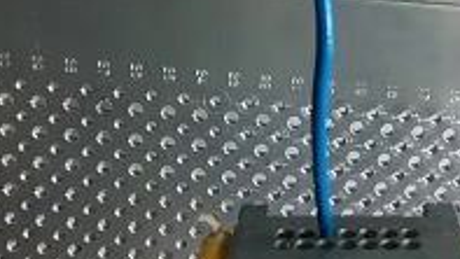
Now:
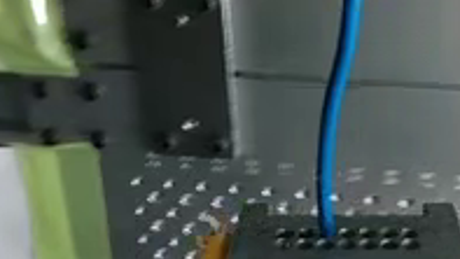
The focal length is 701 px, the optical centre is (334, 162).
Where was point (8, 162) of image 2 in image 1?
out of view
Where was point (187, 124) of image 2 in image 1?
out of view
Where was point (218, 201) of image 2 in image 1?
out of view
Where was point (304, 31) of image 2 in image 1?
out of view
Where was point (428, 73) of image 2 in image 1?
out of view
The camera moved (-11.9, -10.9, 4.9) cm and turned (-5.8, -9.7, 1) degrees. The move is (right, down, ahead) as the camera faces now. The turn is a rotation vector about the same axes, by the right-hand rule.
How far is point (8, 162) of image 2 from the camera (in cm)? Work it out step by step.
Match in image 1: out of view, so can't triangulate
Depth ≈ 42.7 cm
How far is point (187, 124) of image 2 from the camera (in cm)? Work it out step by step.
Match in image 1: out of view, so can't triangulate
Depth ≈ 39.3 cm
